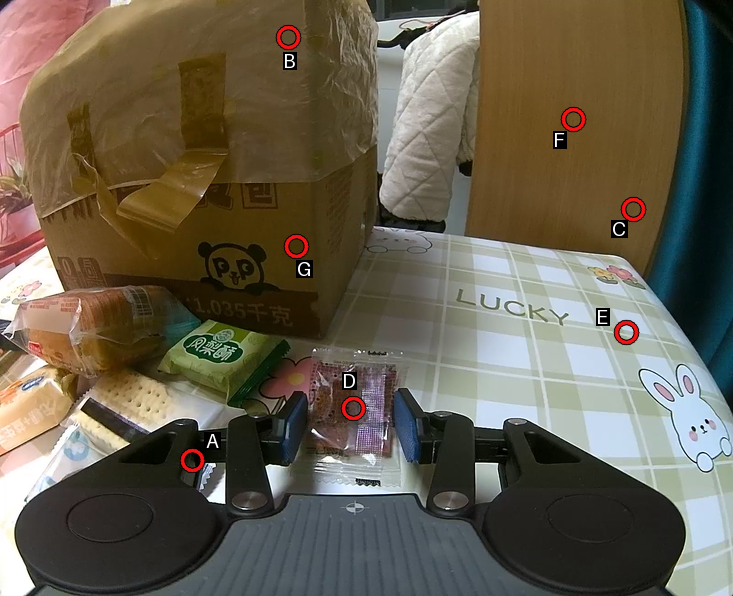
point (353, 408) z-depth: 13.7 centimetres
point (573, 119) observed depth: 33.8 centimetres
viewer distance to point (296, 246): 18.0 centimetres
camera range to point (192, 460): 7.2 centimetres
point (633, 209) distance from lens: 33.5 centimetres
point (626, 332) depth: 21.6 centimetres
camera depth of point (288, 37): 11.3 centimetres
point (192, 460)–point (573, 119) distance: 53.4 centimetres
